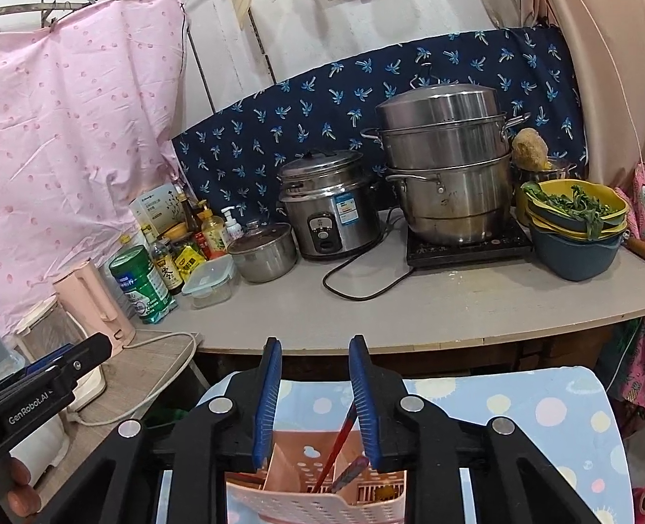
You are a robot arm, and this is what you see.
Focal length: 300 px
| front-most of the dark utensil handle seen at (350, 473), the red chopstick seen at (334, 453) | The dark utensil handle |
| dist the red chopstick seen at (334, 453) to the dark utensil handle seen at (350, 473) | 8 cm |
| spatial distance pixel (428, 222) to pixel (80, 331) | 83 cm |
